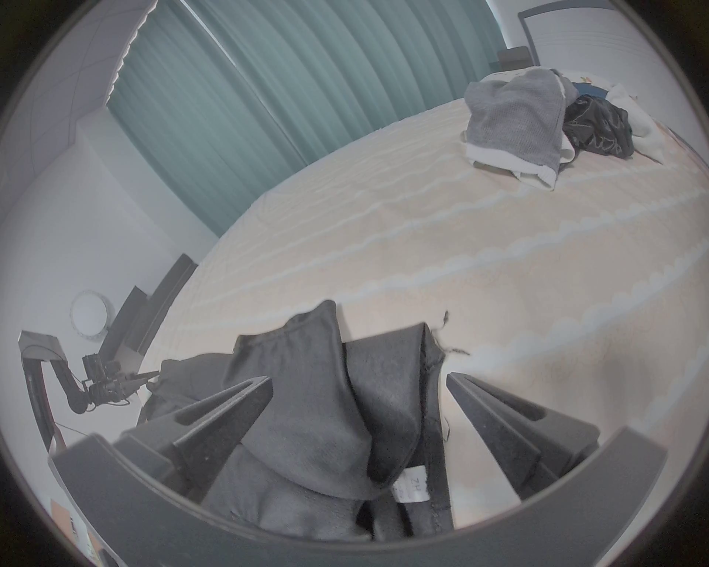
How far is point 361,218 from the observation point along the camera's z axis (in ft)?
0.899

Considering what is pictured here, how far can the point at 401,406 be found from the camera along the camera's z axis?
102 mm

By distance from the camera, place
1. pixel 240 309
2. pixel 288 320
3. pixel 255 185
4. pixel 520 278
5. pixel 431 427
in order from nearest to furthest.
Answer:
pixel 431 427 → pixel 520 278 → pixel 288 320 → pixel 240 309 → pixel 255 185

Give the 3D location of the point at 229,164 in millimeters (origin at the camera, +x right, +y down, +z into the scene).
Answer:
(-1174, -1121, 1425)

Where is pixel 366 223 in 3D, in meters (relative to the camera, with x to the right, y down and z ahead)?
(0.016, -0.083, 0.259)

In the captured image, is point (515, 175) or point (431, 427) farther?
point (515, 175)

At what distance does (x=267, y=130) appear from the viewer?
3.853ft

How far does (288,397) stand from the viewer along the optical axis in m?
0.140

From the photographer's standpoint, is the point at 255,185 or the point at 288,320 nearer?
the point at 288,320

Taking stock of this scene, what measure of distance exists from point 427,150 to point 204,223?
9.283ft

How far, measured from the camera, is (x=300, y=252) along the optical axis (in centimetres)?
30.7

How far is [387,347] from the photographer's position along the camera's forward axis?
12.7 cm

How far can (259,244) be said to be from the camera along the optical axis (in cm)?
46.3

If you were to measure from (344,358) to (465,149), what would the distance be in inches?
14.81

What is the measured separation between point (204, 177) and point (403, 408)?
250.1 centimetres

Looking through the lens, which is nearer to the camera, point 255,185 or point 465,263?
point 465,263

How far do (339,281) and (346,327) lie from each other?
60 millimetres

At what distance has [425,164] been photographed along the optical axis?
0.955ft

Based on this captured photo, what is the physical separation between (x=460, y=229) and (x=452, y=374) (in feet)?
0.460

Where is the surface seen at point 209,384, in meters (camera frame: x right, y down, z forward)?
(-0.198, 0.138, 0.204)

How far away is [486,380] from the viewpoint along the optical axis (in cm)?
9.1

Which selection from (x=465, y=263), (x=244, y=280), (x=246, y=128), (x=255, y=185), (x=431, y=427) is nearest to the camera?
(x=431, y=427)

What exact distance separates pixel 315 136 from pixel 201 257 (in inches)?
78.32
